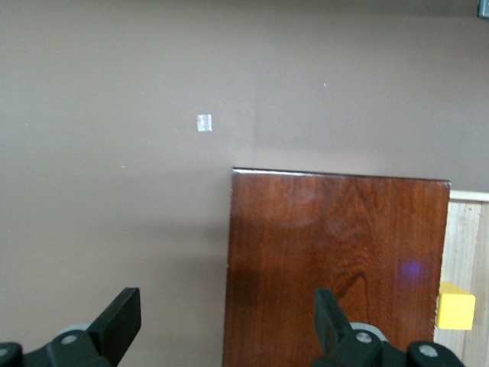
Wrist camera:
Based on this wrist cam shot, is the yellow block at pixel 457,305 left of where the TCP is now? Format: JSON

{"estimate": false}

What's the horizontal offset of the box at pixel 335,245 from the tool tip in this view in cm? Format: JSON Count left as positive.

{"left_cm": -11.4}

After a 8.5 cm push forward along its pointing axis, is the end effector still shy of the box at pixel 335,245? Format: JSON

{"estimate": true}

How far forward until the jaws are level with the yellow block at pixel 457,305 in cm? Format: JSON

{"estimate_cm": 22.8}

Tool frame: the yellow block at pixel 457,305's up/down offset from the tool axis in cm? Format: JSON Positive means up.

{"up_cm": -12.1}

